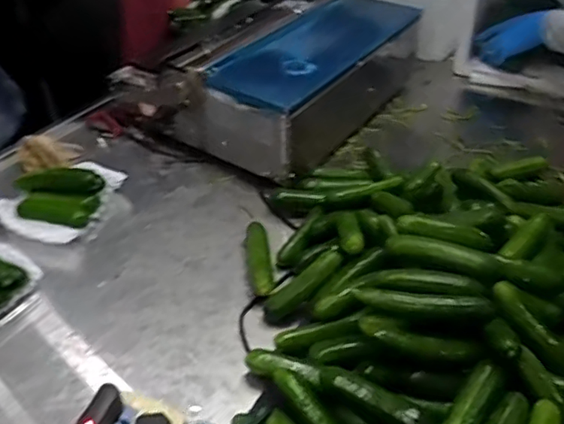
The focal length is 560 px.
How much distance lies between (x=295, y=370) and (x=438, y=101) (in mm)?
722

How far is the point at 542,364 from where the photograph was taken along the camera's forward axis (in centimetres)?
61.8

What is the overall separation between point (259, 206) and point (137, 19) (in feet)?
2.602

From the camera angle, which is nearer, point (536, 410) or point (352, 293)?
point (536, 410)

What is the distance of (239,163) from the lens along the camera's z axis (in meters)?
0.973

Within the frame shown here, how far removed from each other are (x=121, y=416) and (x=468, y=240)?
445 mm

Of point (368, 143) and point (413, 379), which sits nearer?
point (413, 379)

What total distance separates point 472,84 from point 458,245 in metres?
0.666

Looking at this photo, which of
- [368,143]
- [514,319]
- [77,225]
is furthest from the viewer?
[368,143]

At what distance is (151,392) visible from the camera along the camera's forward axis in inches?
26.36

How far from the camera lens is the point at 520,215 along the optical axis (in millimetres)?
814

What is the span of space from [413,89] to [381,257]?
2.093ft

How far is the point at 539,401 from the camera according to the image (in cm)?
59.4

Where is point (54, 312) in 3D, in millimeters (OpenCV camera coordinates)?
(-305, 133, 766)

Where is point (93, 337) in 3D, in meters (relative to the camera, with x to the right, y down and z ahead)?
(-0.240, 0.158, 0.731)

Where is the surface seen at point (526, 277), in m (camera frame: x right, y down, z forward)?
(0.284, 0.075, 0.666)

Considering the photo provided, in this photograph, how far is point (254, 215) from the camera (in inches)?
35.54

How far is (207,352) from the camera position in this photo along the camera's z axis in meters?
0.708

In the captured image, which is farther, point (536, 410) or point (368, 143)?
point (368, 143)

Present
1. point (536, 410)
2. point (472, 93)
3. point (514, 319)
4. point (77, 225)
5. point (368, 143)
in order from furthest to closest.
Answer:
point (472, 93), point (368, 143), point (77, 225), point (514, 319), point (536, 410)

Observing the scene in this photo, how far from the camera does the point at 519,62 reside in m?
1.179

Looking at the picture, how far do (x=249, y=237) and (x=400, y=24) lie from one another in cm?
54.0

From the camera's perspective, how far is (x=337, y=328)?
682 millimetres
